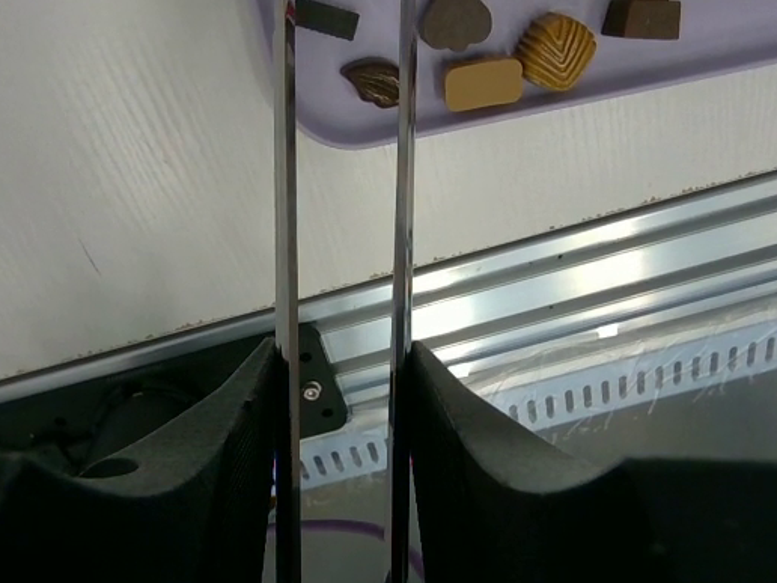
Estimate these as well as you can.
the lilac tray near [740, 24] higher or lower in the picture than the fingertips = Higher
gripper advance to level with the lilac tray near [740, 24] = 0.164 m
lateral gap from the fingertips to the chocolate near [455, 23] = Right: 0.044 m
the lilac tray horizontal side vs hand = Right
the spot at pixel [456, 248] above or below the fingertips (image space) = Above
